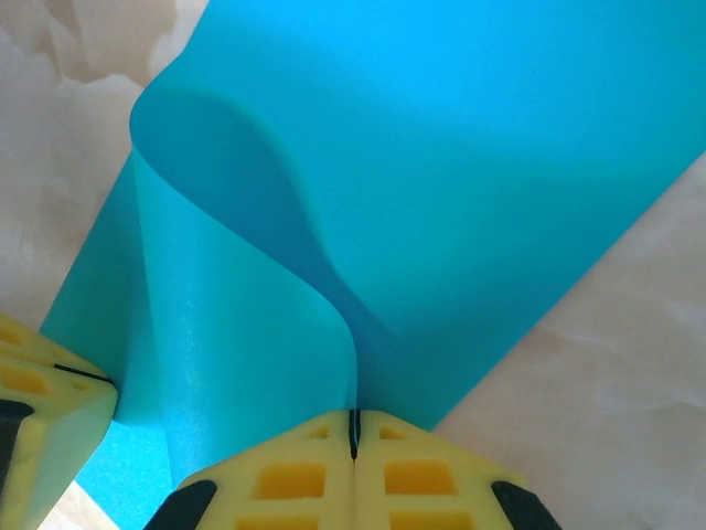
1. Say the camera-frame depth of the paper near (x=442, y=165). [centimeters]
8.4 centimeters.
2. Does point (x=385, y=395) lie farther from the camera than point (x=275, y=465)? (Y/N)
Y.
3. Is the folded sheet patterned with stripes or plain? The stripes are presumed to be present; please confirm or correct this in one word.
Plain
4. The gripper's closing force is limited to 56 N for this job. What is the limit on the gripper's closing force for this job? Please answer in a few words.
56 N
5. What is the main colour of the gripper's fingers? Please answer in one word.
Yellow
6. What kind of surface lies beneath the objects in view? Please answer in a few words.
A beige, marbled surface
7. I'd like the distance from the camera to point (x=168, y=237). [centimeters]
10.3 centimeters.
